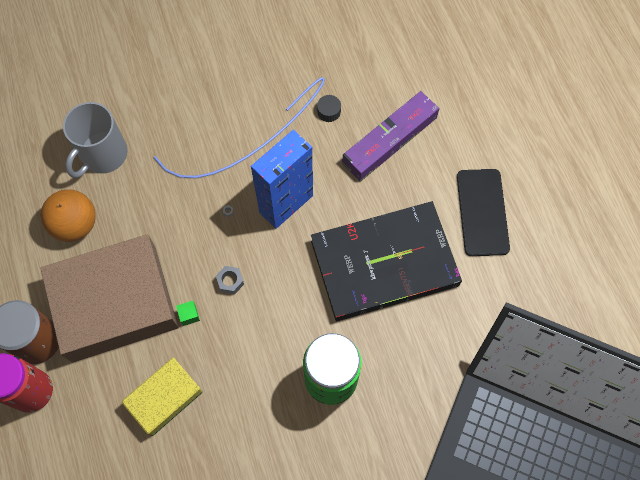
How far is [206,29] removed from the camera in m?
1.468

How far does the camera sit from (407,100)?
55.87 inches

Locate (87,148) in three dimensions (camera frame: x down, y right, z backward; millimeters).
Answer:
(-144, -366, -1282)

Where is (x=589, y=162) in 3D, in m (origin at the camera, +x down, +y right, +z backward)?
(-0.131, 0.456, -1.379)

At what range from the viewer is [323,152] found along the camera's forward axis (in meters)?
1.385

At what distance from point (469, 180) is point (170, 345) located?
1.828ft

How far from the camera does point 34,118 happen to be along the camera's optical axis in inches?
55.40

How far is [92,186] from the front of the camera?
1364 millimetres

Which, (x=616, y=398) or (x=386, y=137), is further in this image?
(x=386, y=137)

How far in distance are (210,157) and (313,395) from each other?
1.458 ft

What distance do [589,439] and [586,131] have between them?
521 millimetres

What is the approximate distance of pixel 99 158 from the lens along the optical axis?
4.330 ft

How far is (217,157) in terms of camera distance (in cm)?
138.2

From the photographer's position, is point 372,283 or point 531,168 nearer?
point 372,283

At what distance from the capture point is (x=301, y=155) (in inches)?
46.44

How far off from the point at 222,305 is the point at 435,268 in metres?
0.342

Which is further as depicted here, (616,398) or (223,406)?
(223,406)
